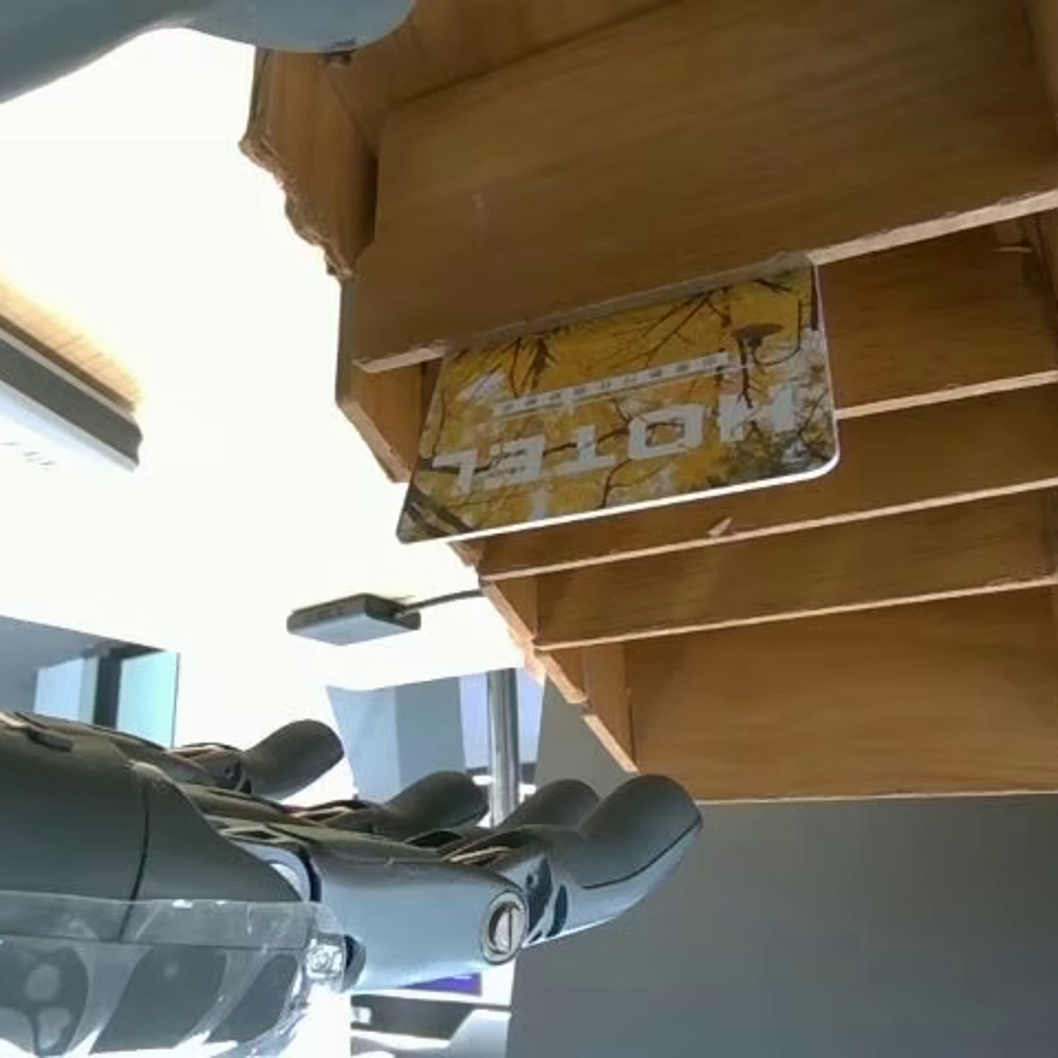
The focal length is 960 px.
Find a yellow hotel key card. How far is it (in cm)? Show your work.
Pixel: (624, 408)
Endpoints: (421, 438), (827, 367)
Apparent size = sqrt((827 - 421)**2 + (438 - 367)**2) = 412 px
True size ~ 5.6 cm
Distance = focal length * true size / apparent size = 960 * 5.6 / 412 = 13.0 cm
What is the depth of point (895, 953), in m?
0.30
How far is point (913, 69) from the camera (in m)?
0.13
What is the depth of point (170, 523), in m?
0.47
